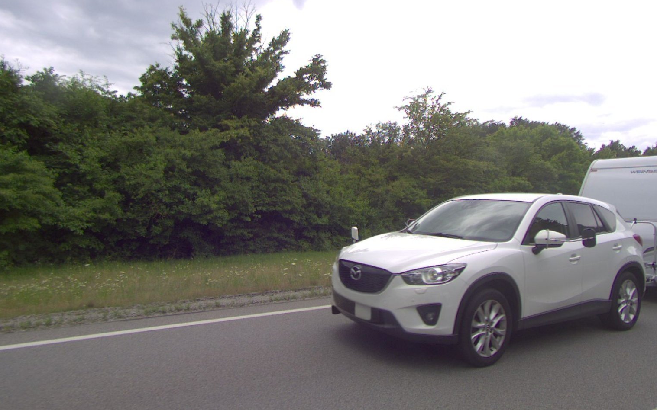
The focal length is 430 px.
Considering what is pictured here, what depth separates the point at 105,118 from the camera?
17101 millimetres

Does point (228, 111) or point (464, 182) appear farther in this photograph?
point (464, 182)

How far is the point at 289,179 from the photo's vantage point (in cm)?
1802

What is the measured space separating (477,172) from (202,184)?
1977 cm

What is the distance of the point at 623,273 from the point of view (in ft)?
18.6

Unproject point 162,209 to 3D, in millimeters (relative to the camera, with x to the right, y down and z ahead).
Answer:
(-5622, 148, 14077)

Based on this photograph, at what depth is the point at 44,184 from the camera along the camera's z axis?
11.3 m

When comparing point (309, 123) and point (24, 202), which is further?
point (309, 123)

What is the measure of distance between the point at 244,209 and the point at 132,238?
4026 mm

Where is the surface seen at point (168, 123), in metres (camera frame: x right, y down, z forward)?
(-7.29, -3.60, 18.96)

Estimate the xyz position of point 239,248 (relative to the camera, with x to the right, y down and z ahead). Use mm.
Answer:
(-3594, 1674, 16887)

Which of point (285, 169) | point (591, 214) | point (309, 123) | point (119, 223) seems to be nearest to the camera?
point (591, 214)

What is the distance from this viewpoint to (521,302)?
4.68 m

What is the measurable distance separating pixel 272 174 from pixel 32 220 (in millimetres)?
8562

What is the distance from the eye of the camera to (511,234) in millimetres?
5356

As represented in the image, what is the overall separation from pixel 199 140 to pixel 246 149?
2.81m

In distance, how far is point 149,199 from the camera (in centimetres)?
1457

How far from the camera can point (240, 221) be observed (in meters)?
17.1

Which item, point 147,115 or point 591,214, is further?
point 147,115

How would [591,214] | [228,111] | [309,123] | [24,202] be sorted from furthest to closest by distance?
[309,123] → [228,111] → [24,202] → [591,214]

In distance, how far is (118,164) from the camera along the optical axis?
14320 millimetres

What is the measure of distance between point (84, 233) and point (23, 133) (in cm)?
356

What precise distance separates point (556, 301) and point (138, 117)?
58.4 feet
